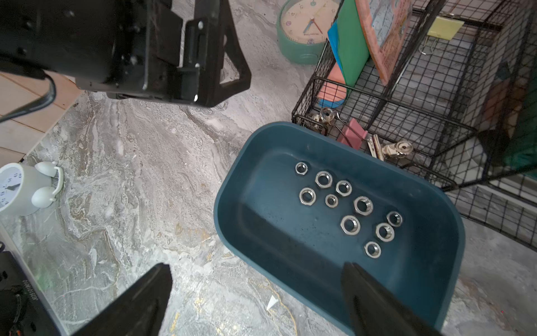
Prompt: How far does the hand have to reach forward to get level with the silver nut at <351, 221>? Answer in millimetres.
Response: 139 mm.

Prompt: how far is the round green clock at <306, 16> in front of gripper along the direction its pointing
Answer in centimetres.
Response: 35.2 cm.

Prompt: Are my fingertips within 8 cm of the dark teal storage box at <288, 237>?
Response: No.

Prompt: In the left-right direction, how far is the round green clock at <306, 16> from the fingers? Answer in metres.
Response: Right: 0.084 m.

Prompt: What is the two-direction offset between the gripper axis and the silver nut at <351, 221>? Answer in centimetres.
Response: Right: 12.7 cm / down: 9.1 cm.

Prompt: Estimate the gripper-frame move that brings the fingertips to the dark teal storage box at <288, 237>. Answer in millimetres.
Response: Right: 41 mm / down: 116 mm / forward: 135 mm.

